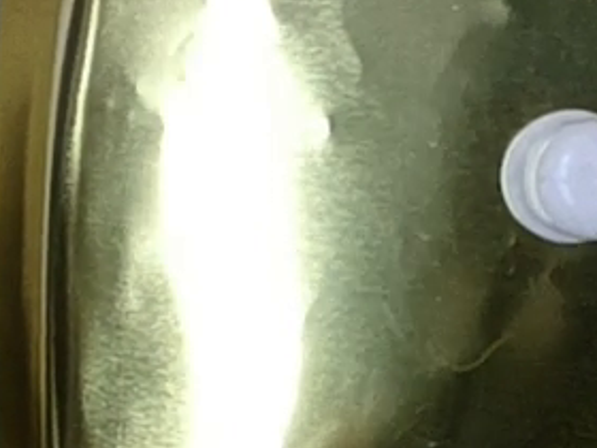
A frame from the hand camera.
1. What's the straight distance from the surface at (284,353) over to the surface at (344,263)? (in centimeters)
roughly 1.5 centimeters
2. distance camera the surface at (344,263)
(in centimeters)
I'd say 9.6 centimeters.
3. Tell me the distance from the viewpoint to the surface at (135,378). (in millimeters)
Approximately 105 millimeters.
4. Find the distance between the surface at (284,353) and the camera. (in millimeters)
Close to 99 millimeters.
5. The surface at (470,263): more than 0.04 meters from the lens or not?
yes
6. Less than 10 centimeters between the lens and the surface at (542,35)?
yes
